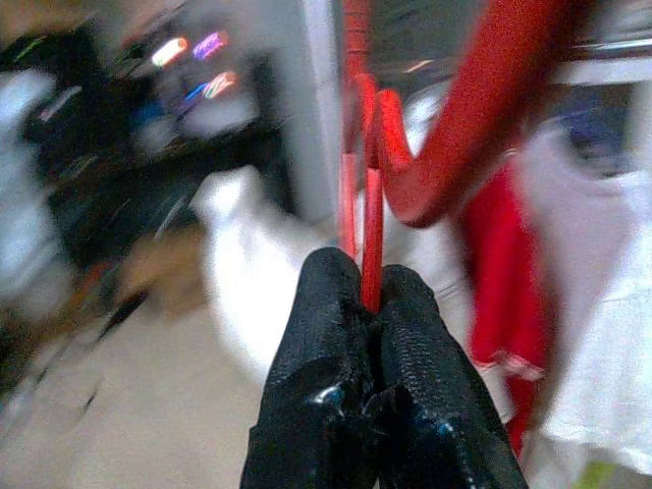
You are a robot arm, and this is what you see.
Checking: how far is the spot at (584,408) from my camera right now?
41.8 centimetres
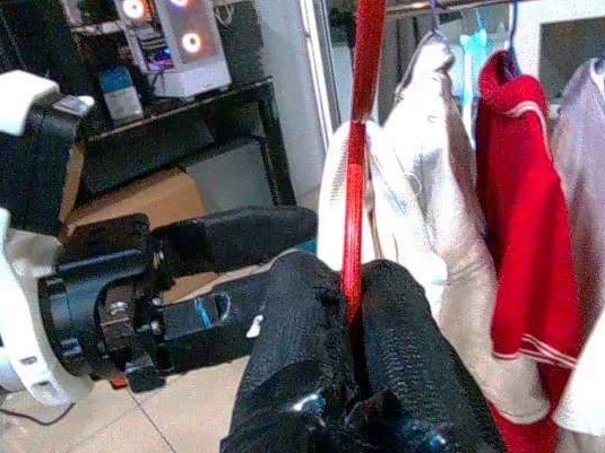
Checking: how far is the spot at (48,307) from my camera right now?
15.0 centimetres
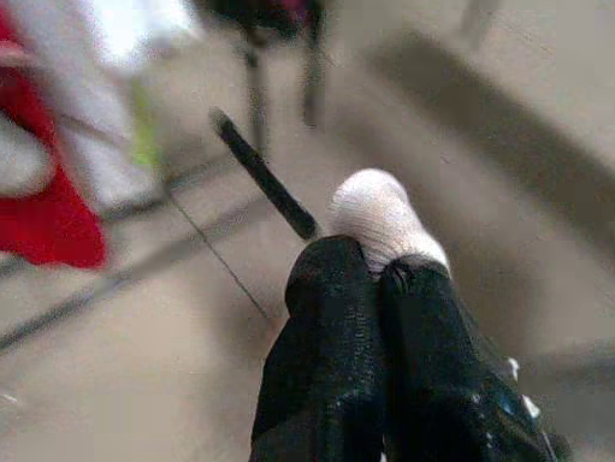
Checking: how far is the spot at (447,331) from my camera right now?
6.5 centimetres
